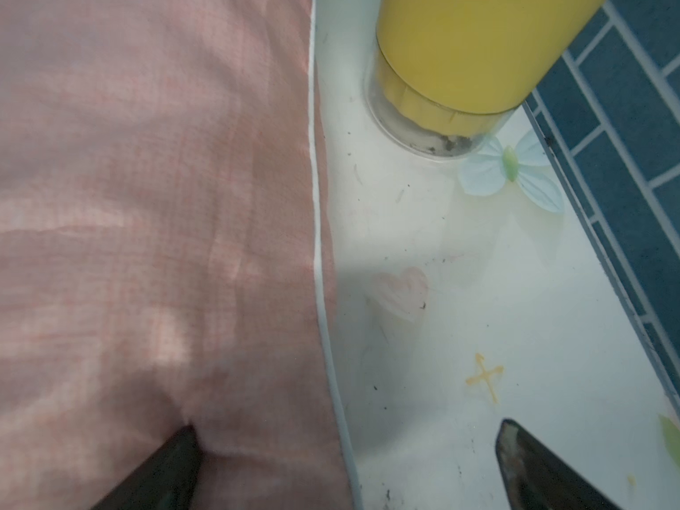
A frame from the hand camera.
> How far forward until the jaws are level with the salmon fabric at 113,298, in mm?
6 millimetres
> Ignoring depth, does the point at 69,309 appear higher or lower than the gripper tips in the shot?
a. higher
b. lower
a.
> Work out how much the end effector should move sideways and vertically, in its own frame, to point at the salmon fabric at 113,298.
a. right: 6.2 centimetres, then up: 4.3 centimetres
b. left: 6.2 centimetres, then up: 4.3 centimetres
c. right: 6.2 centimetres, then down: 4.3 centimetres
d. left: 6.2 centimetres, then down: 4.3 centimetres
b.
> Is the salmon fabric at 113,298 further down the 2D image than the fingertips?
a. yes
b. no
b.
